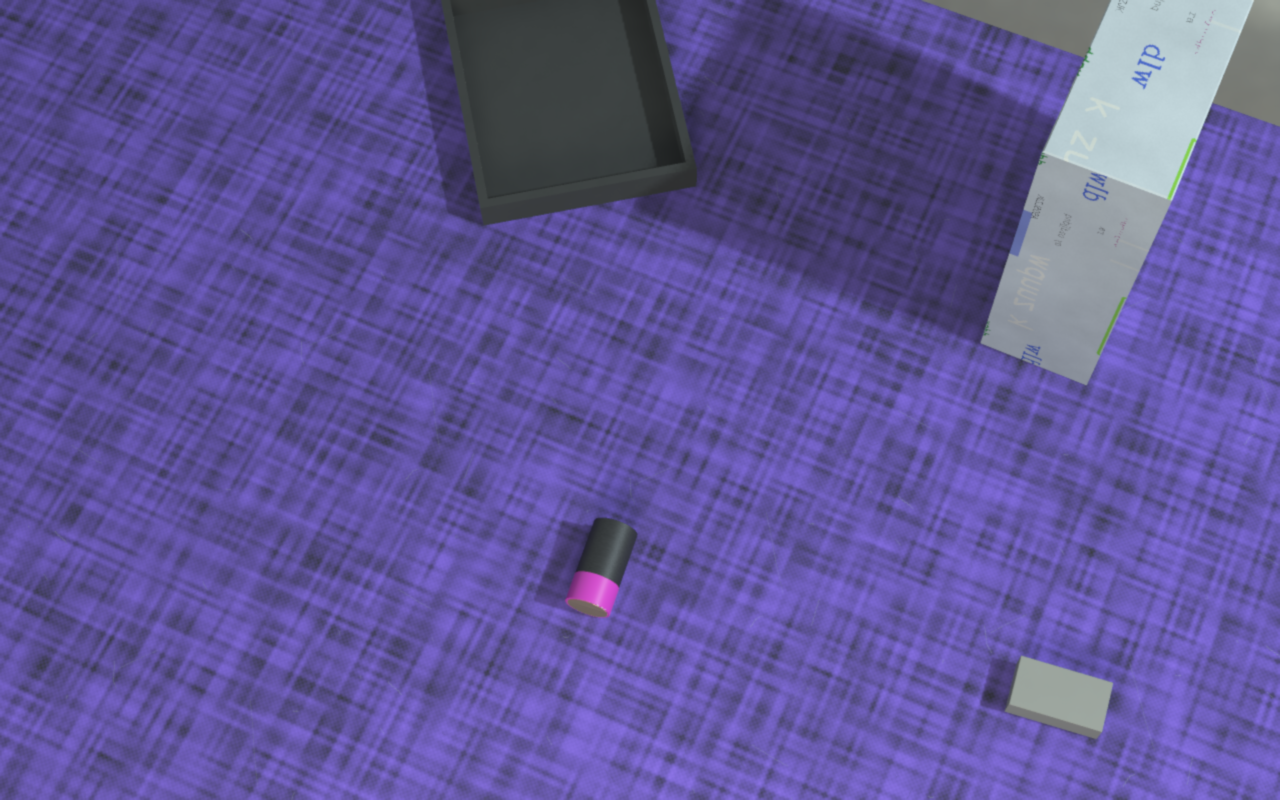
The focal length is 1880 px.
1. Point (x=540, y=35) nearer to the lens than the block at (x=1059, y=697)?
No.
2. Not the pixel distance, the real one: how far is point (x=737, y=784) from the block at (x=1059, y=697)? Answer in a sentence.
Taking depth into account, point (x=737, y=784) and the block at (x=1059, y=697) are 17.9 cm apart.
3. Estimate how far from the lens the battery at (x=601, y=567) is. Answer in a sentence.
Along the camera's viewing axis, the battery at (x=601, y=567) is 103.6 cm out.
4. Give me the range from the camera to point (x=737, y=784). Answer in a sentence.
The picture puts point (x=737, y=784) at a depth of 101.2 cm.
5. what is distance between the box at (x=1109, y=177) and the battery at (x=601, y=567)
Answer in a sentence.
The box at (x=1109, y=177) and the battery at (x=601, y=567) sit about 34.3 cm from each other.
